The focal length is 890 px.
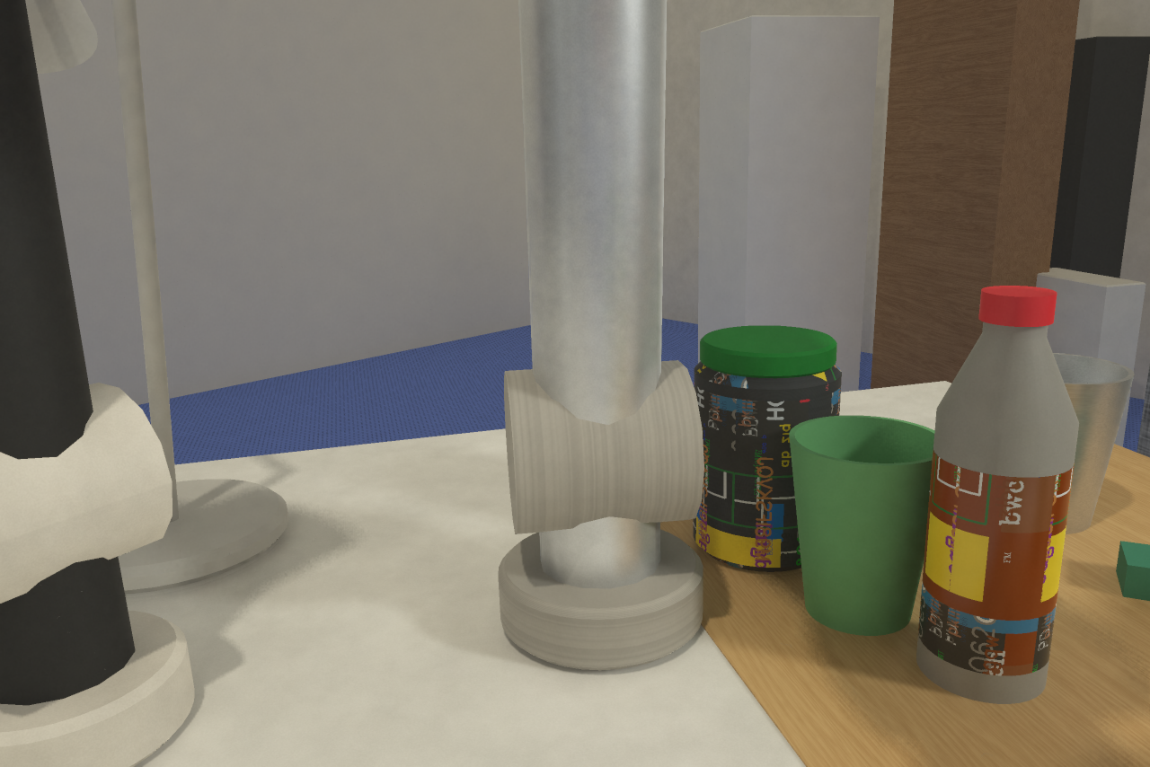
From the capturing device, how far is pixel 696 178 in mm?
4176

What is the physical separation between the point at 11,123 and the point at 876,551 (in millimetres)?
425

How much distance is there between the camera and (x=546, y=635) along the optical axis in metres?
0.45

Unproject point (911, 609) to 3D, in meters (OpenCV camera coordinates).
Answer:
(0.182, 0.122, 0.479)

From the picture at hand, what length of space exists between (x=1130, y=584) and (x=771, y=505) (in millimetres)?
202

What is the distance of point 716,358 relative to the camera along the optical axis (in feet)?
1.72

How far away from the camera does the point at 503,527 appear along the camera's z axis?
621 mm

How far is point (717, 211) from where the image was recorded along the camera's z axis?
3.05 meters

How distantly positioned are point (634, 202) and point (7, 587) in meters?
0.30

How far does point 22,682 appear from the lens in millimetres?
375

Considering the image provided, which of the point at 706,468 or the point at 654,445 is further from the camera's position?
the point at 706,468

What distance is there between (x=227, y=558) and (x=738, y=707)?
33.3cm

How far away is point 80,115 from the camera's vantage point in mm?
2974

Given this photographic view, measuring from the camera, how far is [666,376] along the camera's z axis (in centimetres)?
45.3

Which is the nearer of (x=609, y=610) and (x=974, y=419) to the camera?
(x=974, y=419)

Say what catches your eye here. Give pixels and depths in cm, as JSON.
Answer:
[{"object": "bottle", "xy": [998, 507], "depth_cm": 38.9}, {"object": "cup", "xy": [862, 518], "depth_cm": 44.7}]

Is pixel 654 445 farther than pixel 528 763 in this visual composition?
Yes

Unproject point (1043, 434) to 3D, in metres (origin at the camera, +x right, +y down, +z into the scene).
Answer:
(0.200, 0.022, 0.378)
